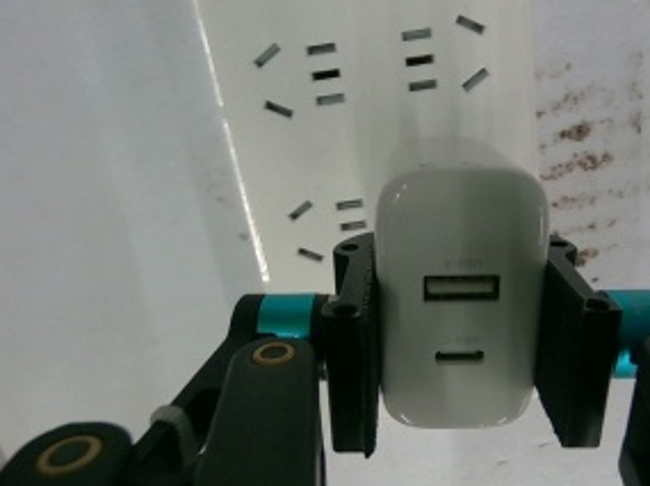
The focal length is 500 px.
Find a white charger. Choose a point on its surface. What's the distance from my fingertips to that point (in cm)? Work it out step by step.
Where the fingertips would meet: pixel (440, 302), depth ≈ 11.2 cm
White charger: pixel (464, 215), depth ≈ 8.8 cm
Ahead = object depth - fingertip depth = 8.8 - 11.2 = -2.4 cm
Right of the fingertips ≈ 0.2 cm
Down from the fingertips ≈ -1.7 cm
Total distance = √(ahead² + right² + down²) = √((-2.4)² + 0.2² + (-1.7)²) = 2.9 cm
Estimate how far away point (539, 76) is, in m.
0.161
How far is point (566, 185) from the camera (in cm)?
17.4
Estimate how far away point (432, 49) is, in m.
0.130
